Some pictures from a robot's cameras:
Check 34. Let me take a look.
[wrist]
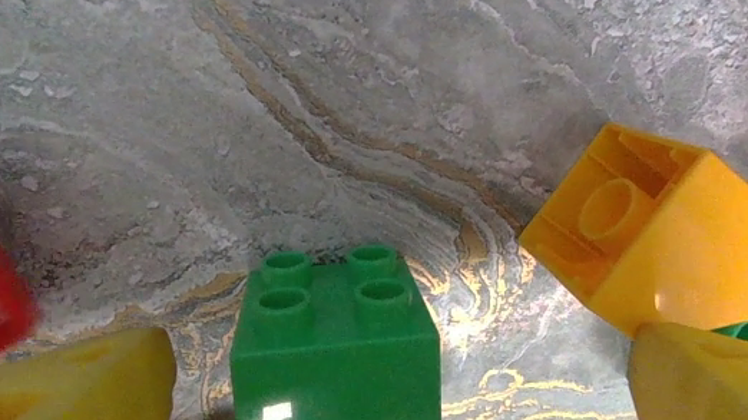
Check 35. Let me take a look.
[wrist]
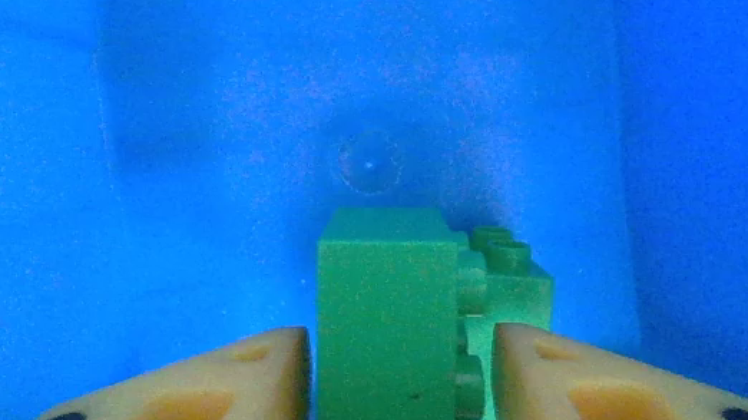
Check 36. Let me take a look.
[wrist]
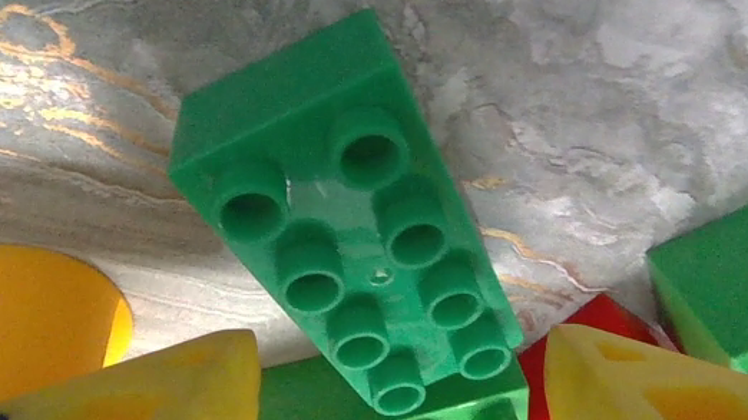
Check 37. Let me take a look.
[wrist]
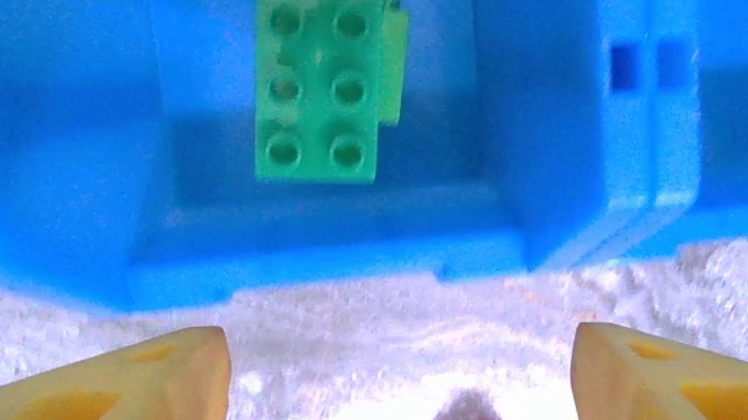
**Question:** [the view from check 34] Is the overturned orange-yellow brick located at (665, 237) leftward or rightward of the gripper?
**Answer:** Confirmed: right.

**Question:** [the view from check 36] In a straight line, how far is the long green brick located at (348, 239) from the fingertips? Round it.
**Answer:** 1 in.

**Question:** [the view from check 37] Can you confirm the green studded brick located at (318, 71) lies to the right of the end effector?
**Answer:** No

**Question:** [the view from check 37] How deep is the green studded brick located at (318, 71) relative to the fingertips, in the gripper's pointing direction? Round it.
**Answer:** The green studded brick located at (318, 71) is 3 in ahead.

